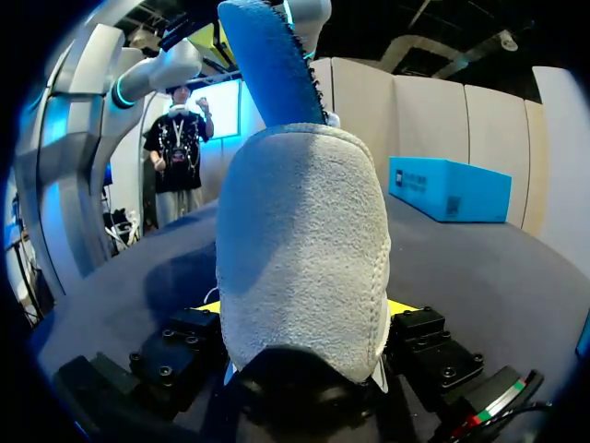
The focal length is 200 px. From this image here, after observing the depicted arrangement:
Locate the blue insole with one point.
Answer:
[268, 65]

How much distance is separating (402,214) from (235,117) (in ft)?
6.306

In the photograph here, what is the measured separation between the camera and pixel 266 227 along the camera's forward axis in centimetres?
6.9

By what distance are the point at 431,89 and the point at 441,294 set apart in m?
2.172

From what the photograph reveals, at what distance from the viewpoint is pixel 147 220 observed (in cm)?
218.9

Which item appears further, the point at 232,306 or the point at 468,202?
the point at 468,202

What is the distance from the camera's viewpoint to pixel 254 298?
6.5 centimetres

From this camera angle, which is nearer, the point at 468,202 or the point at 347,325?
the point at 347,325

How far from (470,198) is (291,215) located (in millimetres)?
482

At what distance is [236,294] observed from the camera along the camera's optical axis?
2.69 inches

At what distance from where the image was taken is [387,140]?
1.638 m

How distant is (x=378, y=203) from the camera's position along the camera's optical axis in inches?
2.97

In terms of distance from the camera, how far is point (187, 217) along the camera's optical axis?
1.436 ft

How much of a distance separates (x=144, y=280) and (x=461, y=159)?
228.1cm

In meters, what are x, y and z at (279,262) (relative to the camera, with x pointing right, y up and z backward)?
(-0.010, -0.012, -0.066)

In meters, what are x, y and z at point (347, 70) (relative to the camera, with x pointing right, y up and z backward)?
(0.356, 1.417, -1.311)

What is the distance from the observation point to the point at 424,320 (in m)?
0.071

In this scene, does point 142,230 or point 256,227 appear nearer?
point 256,227
